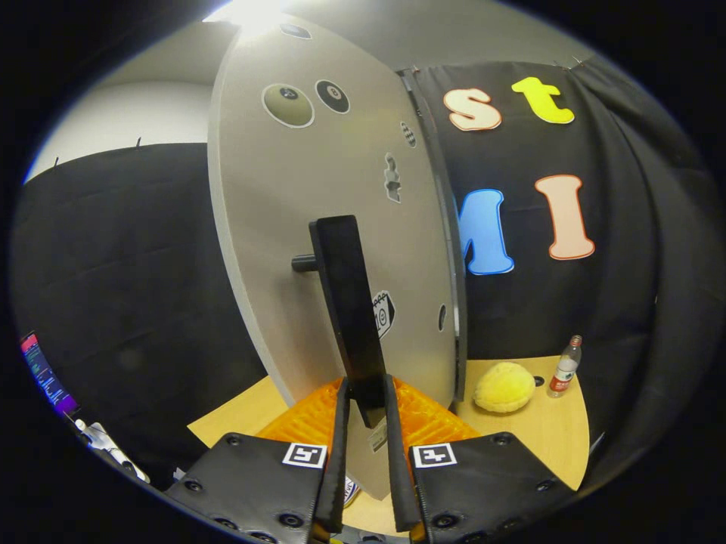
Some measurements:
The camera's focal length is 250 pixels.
how far away is the dark bar handle at (349, 302) from the camera in this shot
I need it in inches.
4.5 inches

Now find how far the surface at (195, 214) is from the dark bar handle at (349, 302). I need it in inches.
46.7 inches

Let me check the distance from the surface at (290, 304) to the surface at (333, 349). I need it in inches.
1.8 inches

What's the camera's distance to the surface at (492, 384)? I need it in inches.
19.0 inches

For my depth test, please say which of the surface at (290, 304) and the surface at (195, 214) is the farther object.
the surface at (195, 214)

how far away is the surface at (579, 262) from the surface at (489, 144)
I need it in inches.
20.2 inches

is the surface at (579, 262) further away than 9.2 inches from cam
(Y/N)
Y

